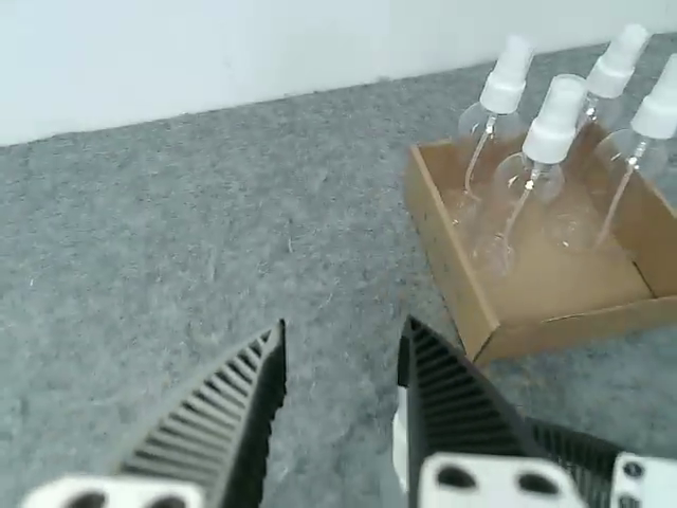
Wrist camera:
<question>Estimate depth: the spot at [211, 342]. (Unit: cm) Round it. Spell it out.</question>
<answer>thirty-four centimetres</answer>
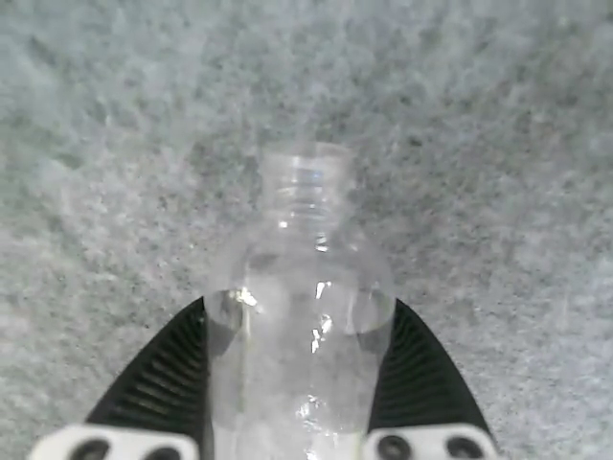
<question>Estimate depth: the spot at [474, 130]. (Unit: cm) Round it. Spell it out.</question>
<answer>ten centimetres</answer>
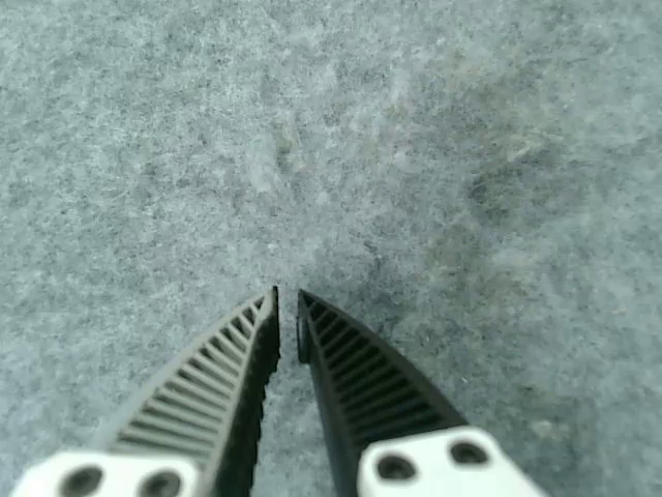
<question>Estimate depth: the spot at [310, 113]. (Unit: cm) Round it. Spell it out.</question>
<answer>sixteen centimetres</answer>
